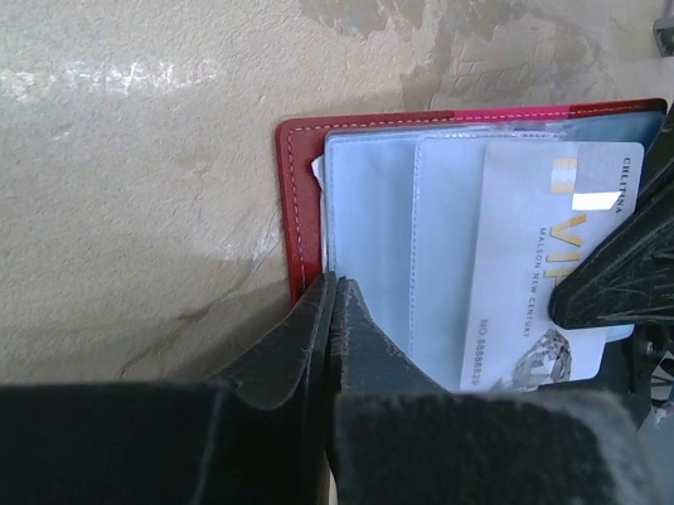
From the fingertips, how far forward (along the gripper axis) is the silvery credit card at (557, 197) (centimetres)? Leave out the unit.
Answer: 2.3
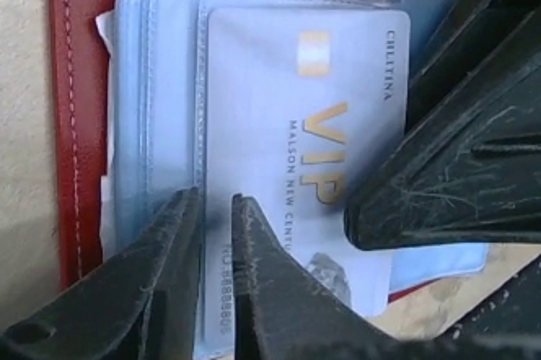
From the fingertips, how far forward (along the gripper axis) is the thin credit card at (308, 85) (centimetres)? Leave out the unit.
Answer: 2.7
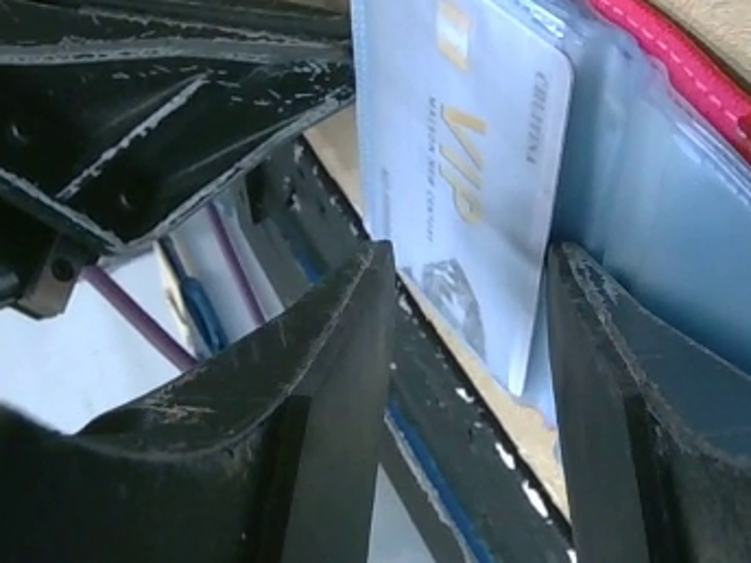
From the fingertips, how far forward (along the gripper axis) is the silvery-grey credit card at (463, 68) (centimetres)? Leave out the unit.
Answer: 1.9
